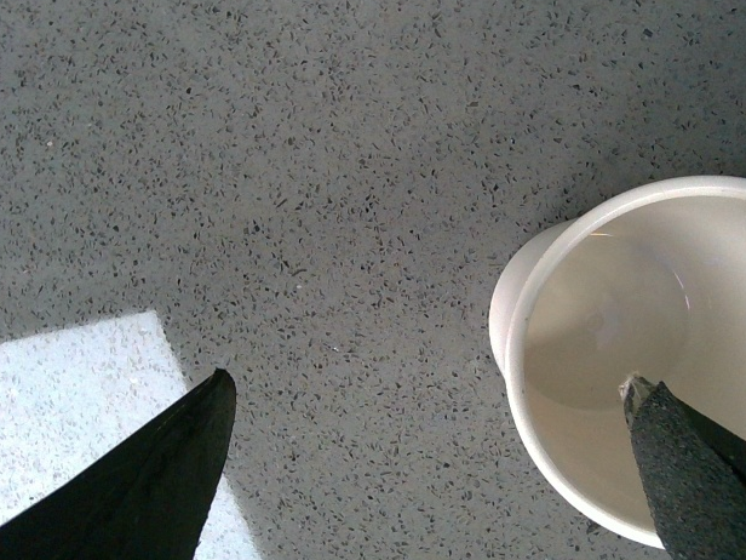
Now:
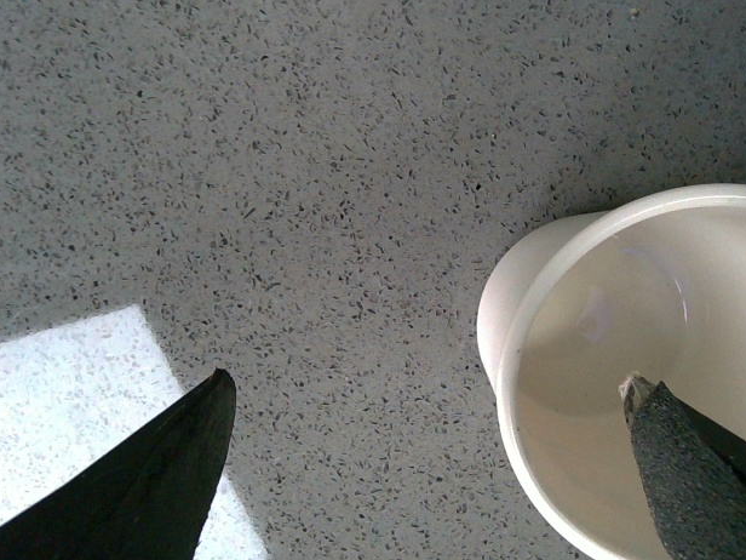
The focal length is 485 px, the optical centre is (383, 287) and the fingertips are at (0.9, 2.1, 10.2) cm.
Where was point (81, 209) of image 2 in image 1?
[127, 193]
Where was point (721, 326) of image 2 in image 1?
[723, 325]
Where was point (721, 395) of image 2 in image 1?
[723, 394]
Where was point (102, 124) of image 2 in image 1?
[153, 116]
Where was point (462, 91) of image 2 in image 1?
[484, 99]
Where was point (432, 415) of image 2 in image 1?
[443, 402]
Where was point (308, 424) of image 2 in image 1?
[324, 405]
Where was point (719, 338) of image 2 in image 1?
[722, 337]
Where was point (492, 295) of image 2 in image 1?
[502, 288]
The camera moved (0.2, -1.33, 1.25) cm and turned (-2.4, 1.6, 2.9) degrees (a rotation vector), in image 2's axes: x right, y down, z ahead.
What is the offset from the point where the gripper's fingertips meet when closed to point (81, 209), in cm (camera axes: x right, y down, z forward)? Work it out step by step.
Match in image 1: (127, 193)
Lens distortion: small
With the camera's turn undone = (127, 193) rotated by (2.4, -1.6, -2.9) degrees = (102, 184)
Parallax in y = 184 - 209 = -25 px
Pixels from centre = 184 - 287 = -103 px
Depth = (focal length * move down - pixels from centre * move ahead) / parallax = (485 * (-1.33) - (-103) * 1.25) / (-25) = (-645.05 - (-128.75)) / (-25) = -516.3 / (-25) = 20.7 cm
Right of the camera ≈ -13.1 cm
Down from the camera ≈ -3.4 cm
Offset = (right, down, depth) - fingertips = (-13.1, -3.4, 20.7) - (0.9, 2.1, 10.2) = (-14.0, -5.5, 10.5) cm
Is that point where the fingertips would close? no
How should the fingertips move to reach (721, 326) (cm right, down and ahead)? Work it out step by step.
Match in image 1: (723, 325)
Lens distortion: small
With the camera's turn undone = (723, 325) rotated by (2.4, -1.6, -2.9) degrees = (704, 288)
Parallax in y = 288 - 326 = -38 px
Pixels from centre = 288 - 287 = 1 px
Depth = (focal length * move down - pixels from centre * move ahead) / parallax = (485 * (-1.33) - 1 * 1.25) / (-38) = (-645.05 - 1.25) / (-38) = -646.3 / (-38) = 17.0 cm
Right of the camera ≈ 12.0 cm
Down from the camera ≈ 1.4 cm
Offset = (right, down, depth) - fingertips = (12.0, 1.4, 17.0) - (0.9, 2.1, 10.2) = (11.1, -0.7, 6.8) cm
Is that point where the fingertips would close? no
